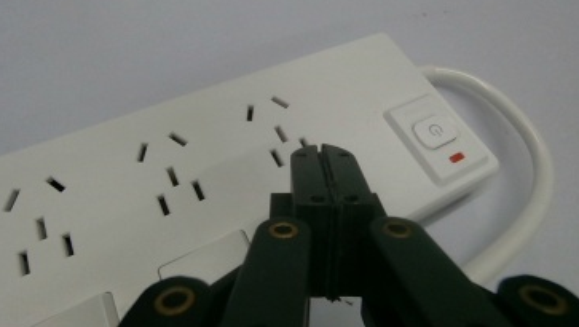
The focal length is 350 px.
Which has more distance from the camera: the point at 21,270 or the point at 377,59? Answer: point at 377,59
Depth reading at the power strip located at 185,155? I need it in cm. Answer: 13.0
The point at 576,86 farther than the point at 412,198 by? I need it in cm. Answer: 7.1
